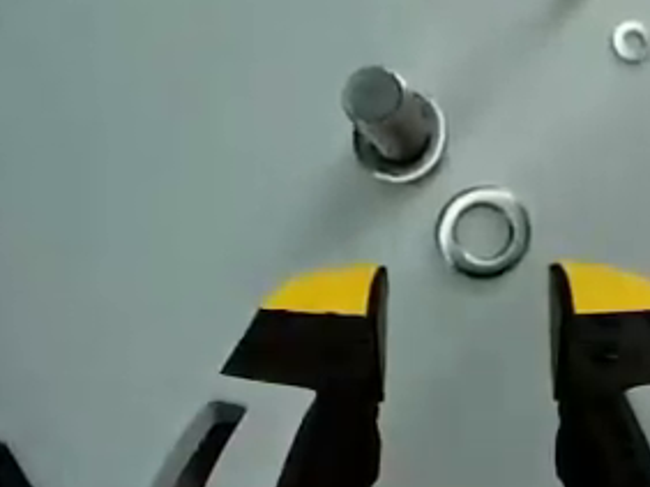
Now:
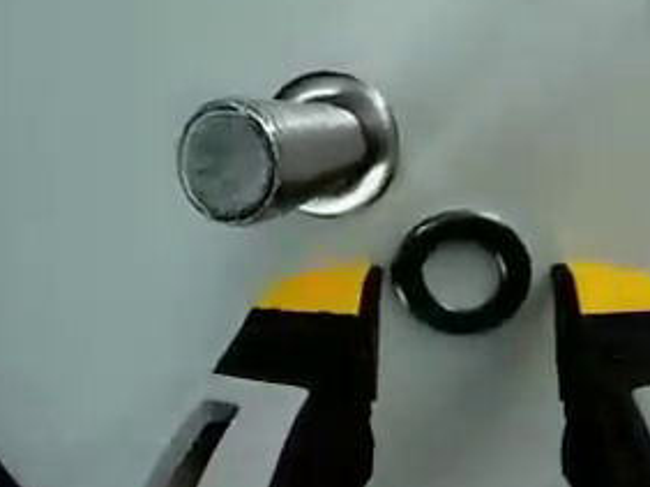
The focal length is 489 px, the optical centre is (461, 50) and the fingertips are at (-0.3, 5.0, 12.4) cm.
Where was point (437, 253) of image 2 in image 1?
[467, 218]
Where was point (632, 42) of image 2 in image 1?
[590, 90]
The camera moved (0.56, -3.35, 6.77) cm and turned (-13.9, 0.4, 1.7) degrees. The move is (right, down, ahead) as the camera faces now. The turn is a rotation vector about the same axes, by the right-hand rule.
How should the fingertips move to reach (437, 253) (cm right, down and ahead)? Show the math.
Same point in image 1: (467, 218)
Lens distortion: small
Without the rotation = (467, 218) rotated by (13.9, -0.4, -1.7) degrees = (466, 93)
Parallax in y = 93 - 253 = -160 px
Pixels from centre = 93 - 50 = 43 px
Depth = (focal length × move down - pixels from centre × move ahead) / parallax = (489 × (-3.35) - 43 × 6.77) / (-160) = (-1638.15 - 291.11) / (-160) = -1929.26 / (-160) = 12.1 cm
Right of the camera ≈ -0.6 cm
Down from the camera ≈ 5.3 cm
Offset = (right, down, depth) - fingertips = (-0.6, 5.3, 12.1) - (-0.3, 5.0, 12.4) = (-0.3, 0.3, -0.3) cm
Would closing now pinch that exact spot? yes
